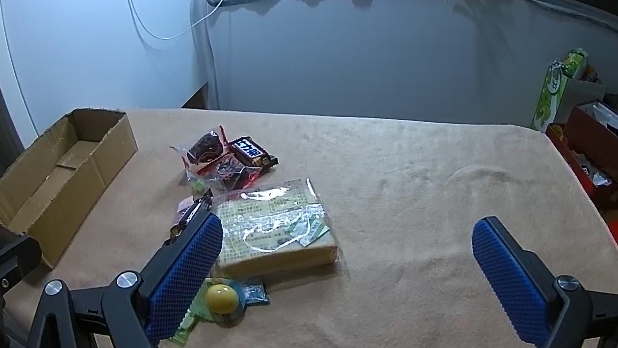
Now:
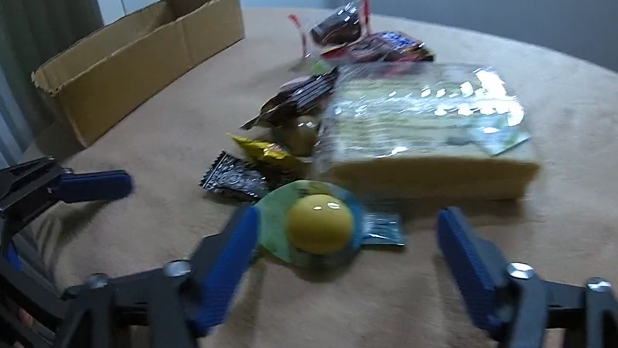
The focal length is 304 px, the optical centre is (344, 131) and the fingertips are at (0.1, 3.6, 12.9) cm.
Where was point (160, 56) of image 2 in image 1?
[83, 187]
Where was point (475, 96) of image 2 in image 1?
[293, 209]
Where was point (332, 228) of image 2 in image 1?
[228, 300]
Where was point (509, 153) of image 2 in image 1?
[315, 243]
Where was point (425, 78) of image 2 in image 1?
[263, 201]
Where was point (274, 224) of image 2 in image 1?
[200, 303]
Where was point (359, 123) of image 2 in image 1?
[228, 240]
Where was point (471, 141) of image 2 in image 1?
[292, 239]
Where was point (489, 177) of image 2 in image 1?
[307, 257]
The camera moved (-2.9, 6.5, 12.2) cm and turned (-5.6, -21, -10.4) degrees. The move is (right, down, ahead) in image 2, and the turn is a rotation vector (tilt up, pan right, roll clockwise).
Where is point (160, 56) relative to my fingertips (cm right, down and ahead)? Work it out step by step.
Match in image 1: (83, 187)
Lens distortion: too large to triangulate
Depth by eye ≈ 26.0 cm
Right of the camera ≈ -18.6 cm
Down from the camera ≈ -7.7 cm
From the fingertips = (right, down, depth) − fingertips = (-18.6, -7.7, 26.0) − (0.1, 3.6, 12.9) = (-18.7, -11.3, 13.1) cm
Between the fingers? no
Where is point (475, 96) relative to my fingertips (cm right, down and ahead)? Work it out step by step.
Match in image 1: (293, 209)
Lens distortion: too large to triangulate
Depth by eye ≈ 15.9 cm
Right of the camera ≈ 7.4 cm
Down from the camera ≈ -2.0 cm
From the fingertips = (right, down, depth) − fingertips = (7.4, -2.0, 15.9) − (0.1, 3.6, 12.9) = (7.3, -5.6, 3.0) cm
Between the fingers? no
